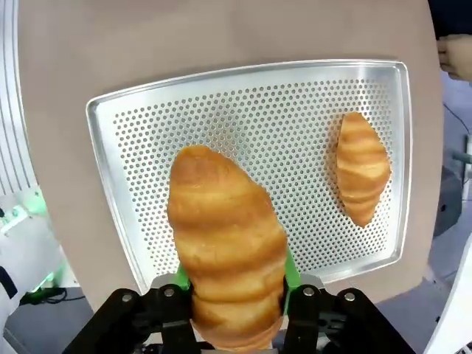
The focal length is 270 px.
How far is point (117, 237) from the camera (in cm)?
33.3
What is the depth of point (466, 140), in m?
1.29
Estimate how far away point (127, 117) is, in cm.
28.8
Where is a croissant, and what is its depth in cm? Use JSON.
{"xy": [230, 237], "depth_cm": 10.0}
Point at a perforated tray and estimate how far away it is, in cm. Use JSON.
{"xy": [273, 116], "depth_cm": 29.9}
